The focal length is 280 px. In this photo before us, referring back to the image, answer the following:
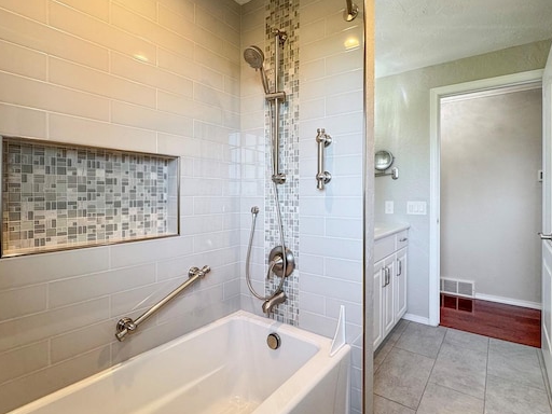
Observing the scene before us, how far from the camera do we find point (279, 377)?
62.8 inches

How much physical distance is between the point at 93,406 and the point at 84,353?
0.72ft

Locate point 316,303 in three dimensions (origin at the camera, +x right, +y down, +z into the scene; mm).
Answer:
(226, 527, 1587)

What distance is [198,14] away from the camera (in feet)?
5.13

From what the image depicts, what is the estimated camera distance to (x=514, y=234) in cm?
314

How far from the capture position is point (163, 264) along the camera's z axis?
1.47 m

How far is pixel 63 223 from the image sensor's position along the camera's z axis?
1.21 meters

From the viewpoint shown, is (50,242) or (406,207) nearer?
(50,242)

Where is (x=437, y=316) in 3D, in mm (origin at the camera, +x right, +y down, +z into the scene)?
(1506, 1012, 2667)

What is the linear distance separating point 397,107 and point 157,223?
98.4 inches

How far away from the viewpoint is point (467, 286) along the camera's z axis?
3399 mm

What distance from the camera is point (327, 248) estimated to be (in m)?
1.54

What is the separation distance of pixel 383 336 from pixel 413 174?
1.49m

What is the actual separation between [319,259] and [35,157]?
1354 millimetres

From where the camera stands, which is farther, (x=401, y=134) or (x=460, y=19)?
(x=401, y=134)

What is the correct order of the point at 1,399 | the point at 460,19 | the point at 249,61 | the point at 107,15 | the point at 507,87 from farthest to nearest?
the point at 507,87 → the point at 460,19 → the point at 249,61 → the point at 107,15 → the point at 1,399

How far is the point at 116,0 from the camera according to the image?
48.6 inches

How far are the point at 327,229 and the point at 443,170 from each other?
2.78 meters

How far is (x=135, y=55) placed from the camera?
1.30m

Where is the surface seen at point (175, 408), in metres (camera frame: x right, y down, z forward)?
(-0.49, 0.97, 1.43)

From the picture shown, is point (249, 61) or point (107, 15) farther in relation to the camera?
point (249, 61)

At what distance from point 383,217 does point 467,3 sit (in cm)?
182

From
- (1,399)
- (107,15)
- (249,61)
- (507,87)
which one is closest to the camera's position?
(1,399)
